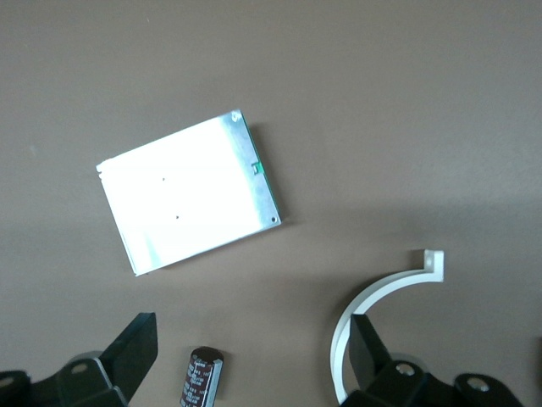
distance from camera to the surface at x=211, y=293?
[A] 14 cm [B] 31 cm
B
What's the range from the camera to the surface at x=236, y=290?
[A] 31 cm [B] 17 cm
A
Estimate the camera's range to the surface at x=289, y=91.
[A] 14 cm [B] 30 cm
B
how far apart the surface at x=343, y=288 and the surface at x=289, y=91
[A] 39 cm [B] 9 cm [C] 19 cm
C
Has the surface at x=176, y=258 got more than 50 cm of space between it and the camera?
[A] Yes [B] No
B
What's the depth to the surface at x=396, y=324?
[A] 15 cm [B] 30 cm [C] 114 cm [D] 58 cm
B
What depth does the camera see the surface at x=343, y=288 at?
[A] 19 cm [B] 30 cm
B
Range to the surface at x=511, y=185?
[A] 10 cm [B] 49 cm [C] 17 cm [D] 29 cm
D
